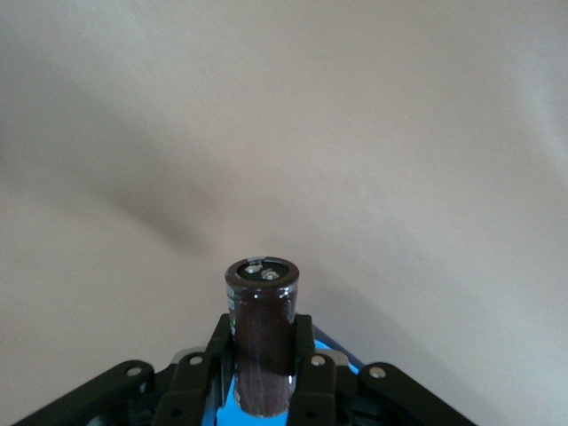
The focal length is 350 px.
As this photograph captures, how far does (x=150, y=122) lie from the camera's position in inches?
8.81

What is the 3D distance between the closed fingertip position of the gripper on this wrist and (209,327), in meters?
0.12

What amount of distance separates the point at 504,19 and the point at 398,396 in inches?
10.30

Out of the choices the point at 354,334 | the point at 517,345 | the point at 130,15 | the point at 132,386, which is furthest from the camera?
the point at 517,345

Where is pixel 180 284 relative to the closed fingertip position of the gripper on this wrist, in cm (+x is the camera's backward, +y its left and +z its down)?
(-9.3, 6.9, -1.1)

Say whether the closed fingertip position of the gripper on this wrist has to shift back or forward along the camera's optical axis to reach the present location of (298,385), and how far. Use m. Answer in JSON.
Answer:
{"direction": "back", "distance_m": 0.061}

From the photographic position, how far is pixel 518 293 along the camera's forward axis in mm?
304

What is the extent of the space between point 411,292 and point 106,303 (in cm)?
24.1

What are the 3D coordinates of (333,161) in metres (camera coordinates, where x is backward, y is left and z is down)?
(-0.248, -0.033, -0.039)

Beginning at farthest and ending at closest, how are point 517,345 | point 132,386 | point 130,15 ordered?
point 517,345
point 130,15
point 132,386

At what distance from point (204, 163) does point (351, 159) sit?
0.343 ft

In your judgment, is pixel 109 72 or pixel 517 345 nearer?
pixel 109 72

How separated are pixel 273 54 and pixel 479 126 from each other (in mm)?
161

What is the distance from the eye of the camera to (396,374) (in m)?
0.11

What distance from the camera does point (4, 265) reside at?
23.6cm

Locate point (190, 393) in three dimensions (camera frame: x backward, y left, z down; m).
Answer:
(-0.094, 0.027, 0.049)

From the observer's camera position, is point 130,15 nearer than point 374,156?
Yes

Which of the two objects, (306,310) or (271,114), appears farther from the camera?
(306,310)

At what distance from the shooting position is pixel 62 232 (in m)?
0.23

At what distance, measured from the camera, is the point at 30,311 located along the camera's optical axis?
0.814ft

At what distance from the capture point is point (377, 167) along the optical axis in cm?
25.3

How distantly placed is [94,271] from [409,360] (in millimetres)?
272

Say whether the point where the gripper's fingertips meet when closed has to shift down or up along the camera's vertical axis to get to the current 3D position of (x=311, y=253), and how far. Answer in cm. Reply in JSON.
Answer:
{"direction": "up", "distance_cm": 3.4}

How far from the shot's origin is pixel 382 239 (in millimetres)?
270

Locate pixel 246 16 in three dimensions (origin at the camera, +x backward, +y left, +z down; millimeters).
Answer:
(-214, 25, -126)

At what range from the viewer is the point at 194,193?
240 mm

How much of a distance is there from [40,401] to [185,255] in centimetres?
16.9
